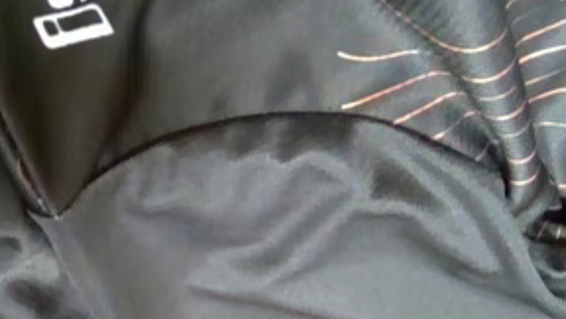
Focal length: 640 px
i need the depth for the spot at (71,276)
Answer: 0.160m.
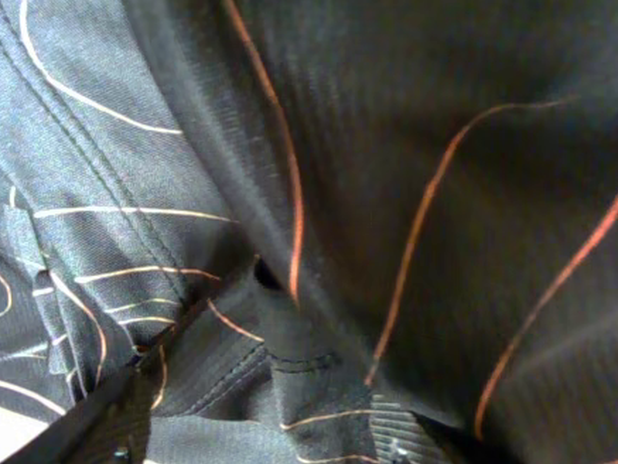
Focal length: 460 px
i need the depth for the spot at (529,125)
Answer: 0.069m.
